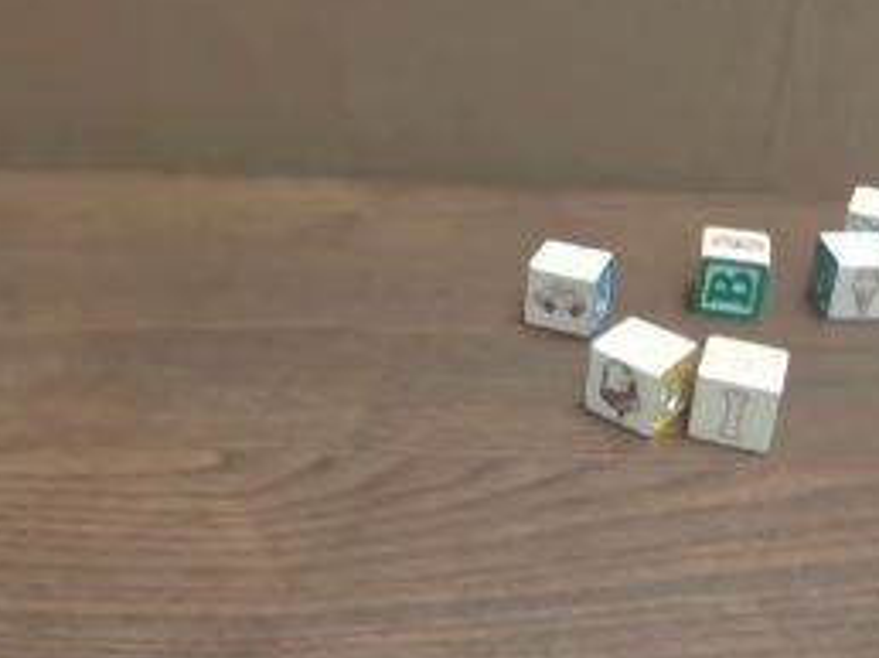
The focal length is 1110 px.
In the real scene, the pale cube seen at <741, 369> and the wooden cube seen at <642, 369> are separated by 1.4 inches, point to point.
From the image, the width of the wooden cube seen at <642, 369> is estimated at 1.5 inches.
